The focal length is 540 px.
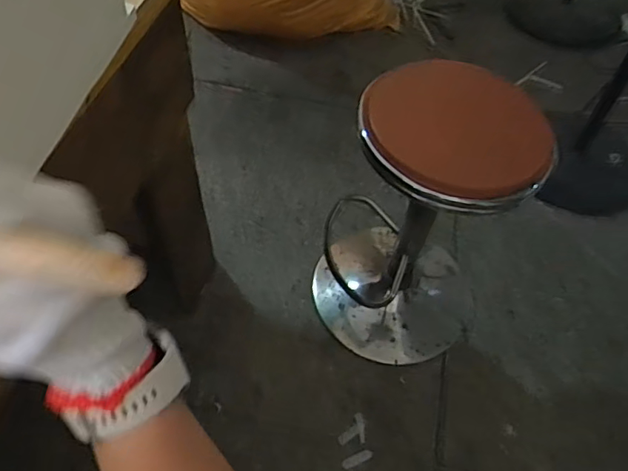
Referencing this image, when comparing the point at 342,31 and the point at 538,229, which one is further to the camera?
the point at 342,31

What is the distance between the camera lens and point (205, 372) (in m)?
1.158

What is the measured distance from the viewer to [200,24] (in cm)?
174.3

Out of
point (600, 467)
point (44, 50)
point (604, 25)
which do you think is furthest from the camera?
point (604, 25)

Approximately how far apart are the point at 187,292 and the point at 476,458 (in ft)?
2.281

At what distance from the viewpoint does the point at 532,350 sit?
47.45 inches

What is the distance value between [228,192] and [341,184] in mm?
303

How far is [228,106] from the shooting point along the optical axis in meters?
1.641

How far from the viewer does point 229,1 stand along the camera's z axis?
64.85 inches

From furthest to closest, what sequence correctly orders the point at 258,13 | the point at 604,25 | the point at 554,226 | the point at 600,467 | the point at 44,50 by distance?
1. the point at 604,25
2. the point at 258,13
3. the point at 554,226
4. the point at 600,467
5. the point at 44,50

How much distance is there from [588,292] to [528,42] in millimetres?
1033

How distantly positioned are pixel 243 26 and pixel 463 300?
3.511ft

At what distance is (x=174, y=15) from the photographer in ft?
2.413

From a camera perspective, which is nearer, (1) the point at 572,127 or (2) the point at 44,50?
(2) the point at 44,50

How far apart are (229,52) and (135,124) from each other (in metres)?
1.095

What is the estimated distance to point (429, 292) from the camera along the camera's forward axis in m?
1.201

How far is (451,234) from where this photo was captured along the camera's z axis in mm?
1364

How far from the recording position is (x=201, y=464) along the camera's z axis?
11.27 inches

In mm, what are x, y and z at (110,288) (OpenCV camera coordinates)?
(-73, 19, 196)

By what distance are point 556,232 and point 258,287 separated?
0.762 meters

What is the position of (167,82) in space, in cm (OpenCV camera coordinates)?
(-21.2, -22.2, 78.6)

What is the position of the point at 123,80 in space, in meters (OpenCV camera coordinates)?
(-0.238, -0.193, 0.676)

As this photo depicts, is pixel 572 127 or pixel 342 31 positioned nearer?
pixel 572 127
